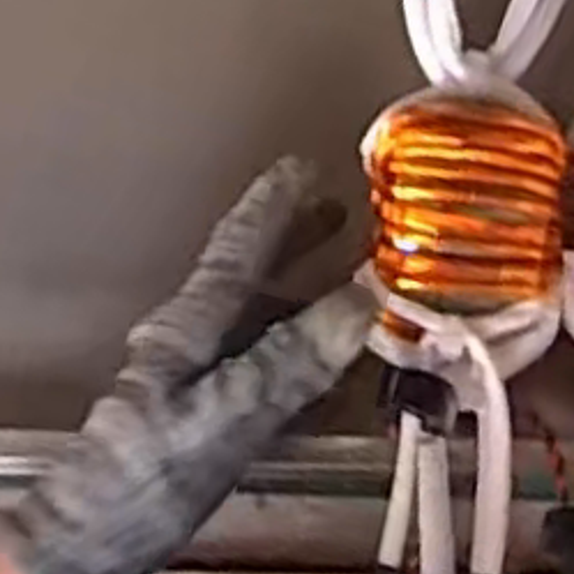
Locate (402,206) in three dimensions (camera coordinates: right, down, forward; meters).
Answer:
(0.037, -0.026, 0.440)

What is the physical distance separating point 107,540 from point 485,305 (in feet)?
0.476

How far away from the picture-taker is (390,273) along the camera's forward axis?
44.5cm

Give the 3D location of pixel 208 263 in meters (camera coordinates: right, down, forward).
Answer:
(-0.025, -0.007, 0.445)

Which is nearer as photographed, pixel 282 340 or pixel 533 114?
pixel 282 340

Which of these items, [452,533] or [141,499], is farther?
[452,533]

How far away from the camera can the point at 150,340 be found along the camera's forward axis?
0.434 m

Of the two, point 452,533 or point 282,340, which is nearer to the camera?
point 282,340

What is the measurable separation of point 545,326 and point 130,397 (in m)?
0.139

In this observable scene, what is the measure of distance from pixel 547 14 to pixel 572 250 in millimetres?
98

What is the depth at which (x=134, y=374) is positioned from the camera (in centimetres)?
43.0

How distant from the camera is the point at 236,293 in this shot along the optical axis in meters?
0.439

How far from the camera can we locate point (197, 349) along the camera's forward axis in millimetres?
422

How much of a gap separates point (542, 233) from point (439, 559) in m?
0.113

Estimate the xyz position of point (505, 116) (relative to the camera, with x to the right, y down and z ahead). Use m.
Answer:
(0.075, -0.058, 0.468)

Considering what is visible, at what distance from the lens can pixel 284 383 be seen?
409mm

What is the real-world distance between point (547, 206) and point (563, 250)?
0.65 inches

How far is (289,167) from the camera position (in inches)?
18.56

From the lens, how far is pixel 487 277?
448 mm

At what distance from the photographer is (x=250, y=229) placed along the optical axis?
17.87 inches

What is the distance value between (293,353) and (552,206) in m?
0.103
